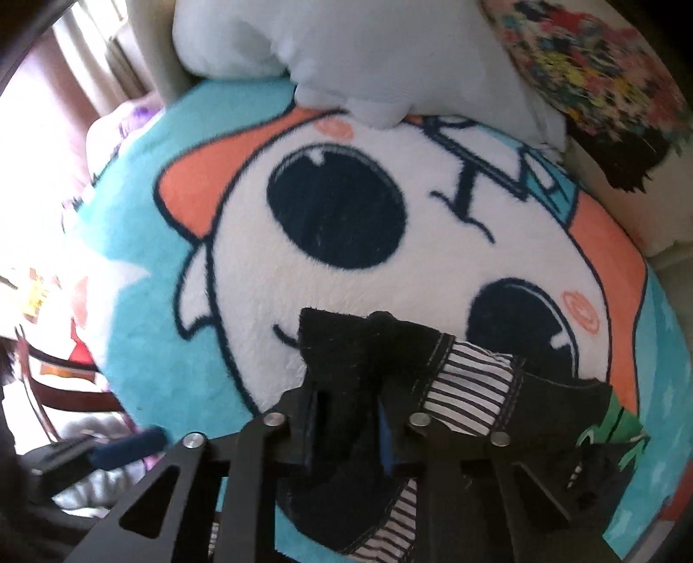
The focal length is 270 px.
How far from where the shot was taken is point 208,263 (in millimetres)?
148

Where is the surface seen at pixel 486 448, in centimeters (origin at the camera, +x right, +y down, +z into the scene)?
(4.1, 4.3, 6.0)

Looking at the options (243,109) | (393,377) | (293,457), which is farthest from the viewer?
(243,109)

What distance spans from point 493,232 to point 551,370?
0.334 feet

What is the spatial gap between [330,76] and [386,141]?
83mm

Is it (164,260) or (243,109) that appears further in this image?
(243,109)

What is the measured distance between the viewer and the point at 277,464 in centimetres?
6.2

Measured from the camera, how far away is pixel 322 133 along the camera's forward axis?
0.176m

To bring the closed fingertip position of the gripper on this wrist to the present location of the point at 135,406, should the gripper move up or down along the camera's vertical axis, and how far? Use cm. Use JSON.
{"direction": "down", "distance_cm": 3.6}

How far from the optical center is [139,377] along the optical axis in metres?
0.133

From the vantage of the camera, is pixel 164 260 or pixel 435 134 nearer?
pixel 164 260

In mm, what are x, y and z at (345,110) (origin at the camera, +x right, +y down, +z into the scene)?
(2, -158, 184)

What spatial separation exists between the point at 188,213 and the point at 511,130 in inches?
10.84

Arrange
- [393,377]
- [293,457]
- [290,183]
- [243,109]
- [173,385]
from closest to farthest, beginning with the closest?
1. [293,457]
2. [393,377]
3. [173,385]
4. [290,183]
5. [243,109]

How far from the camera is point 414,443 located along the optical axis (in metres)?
0.068

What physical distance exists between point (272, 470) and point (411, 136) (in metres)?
0.220

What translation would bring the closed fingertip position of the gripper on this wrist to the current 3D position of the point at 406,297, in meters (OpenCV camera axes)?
(0.034, -0.037, 0.015)

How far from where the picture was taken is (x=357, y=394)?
0.099 metres

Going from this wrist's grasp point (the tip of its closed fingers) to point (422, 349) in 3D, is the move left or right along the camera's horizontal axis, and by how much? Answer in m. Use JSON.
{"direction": "right", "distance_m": 0.034}

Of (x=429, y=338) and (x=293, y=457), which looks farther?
(x=429, y=338)

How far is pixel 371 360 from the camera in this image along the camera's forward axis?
0.349ft

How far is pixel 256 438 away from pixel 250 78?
1.043 ft

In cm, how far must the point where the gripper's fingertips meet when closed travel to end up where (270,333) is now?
4.4

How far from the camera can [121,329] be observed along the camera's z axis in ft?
0.460

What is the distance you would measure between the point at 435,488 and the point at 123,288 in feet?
0.700

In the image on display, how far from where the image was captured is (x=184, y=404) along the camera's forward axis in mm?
129

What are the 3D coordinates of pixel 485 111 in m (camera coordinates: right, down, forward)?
(0.121, -0.159, 0.161)
